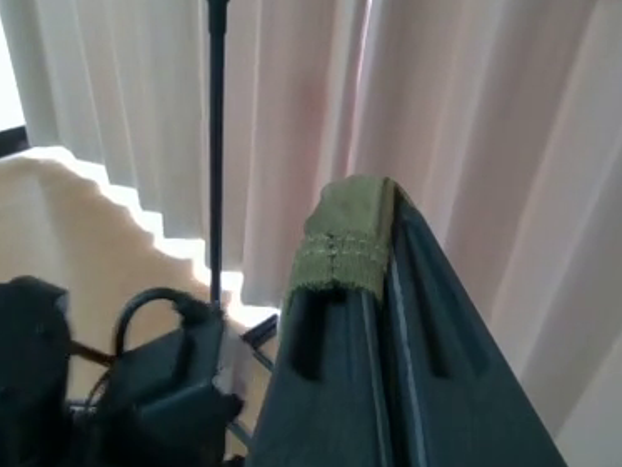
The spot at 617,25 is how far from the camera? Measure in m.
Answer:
0.585 m
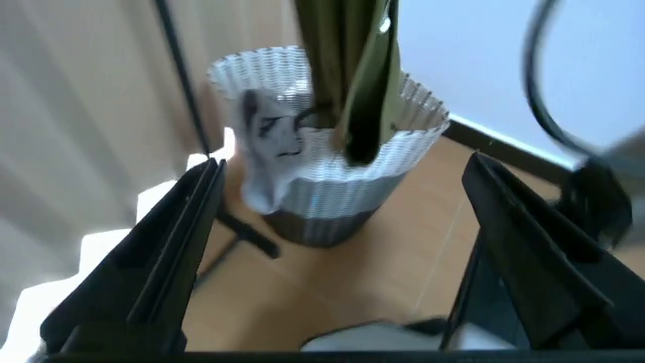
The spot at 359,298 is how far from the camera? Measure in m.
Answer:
0.852 m
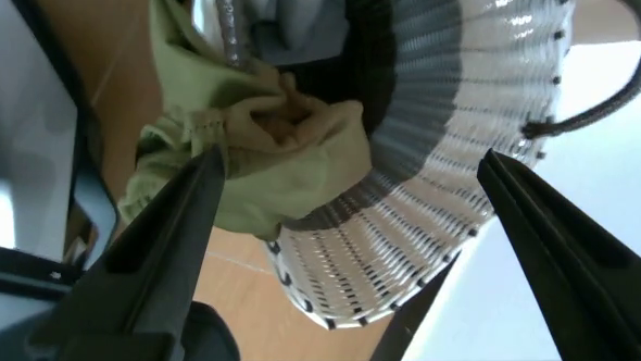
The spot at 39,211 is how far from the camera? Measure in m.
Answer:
0.420 m
